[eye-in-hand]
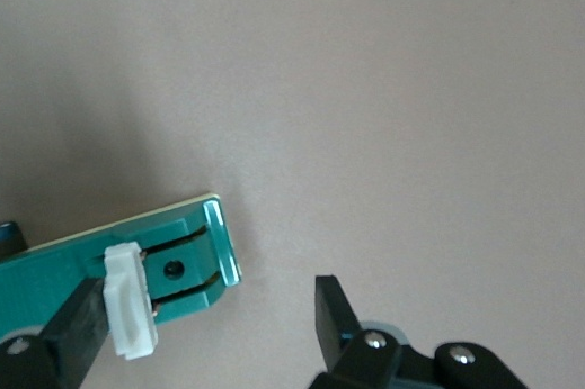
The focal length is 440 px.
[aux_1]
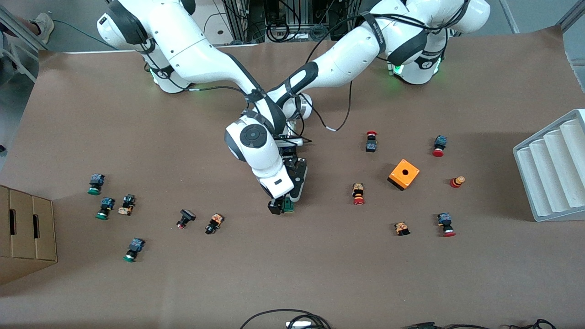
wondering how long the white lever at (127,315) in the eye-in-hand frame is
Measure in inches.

1.5

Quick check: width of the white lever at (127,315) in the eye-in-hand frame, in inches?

0.6

